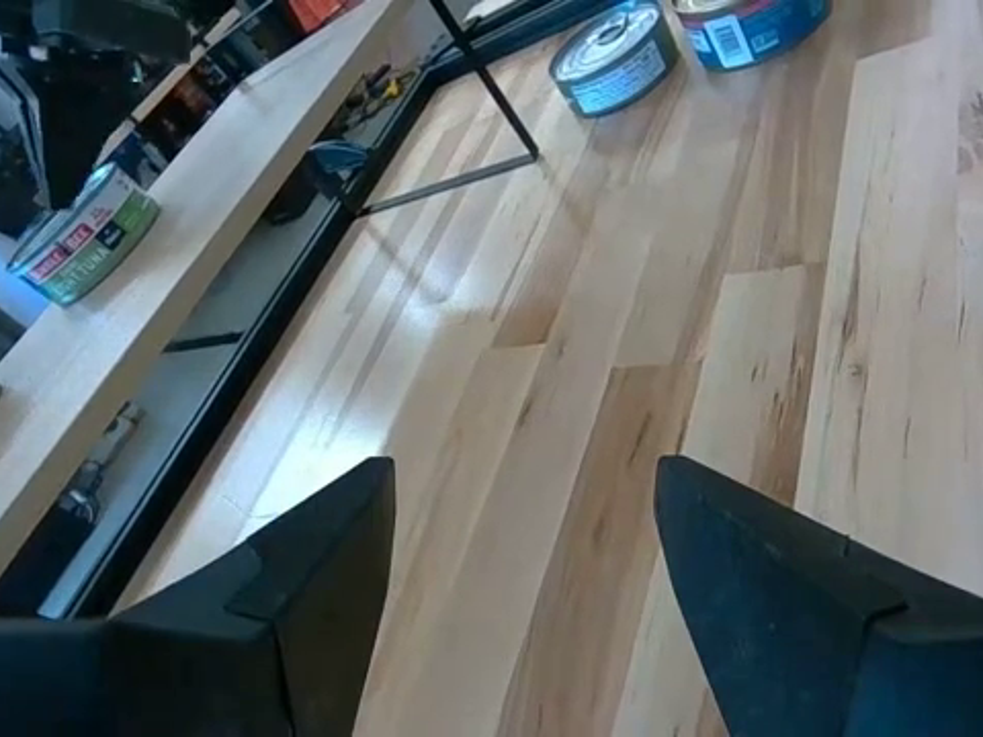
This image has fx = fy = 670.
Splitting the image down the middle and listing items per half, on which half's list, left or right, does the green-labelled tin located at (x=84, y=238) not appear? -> right
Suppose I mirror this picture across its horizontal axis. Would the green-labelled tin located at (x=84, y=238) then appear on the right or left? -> left
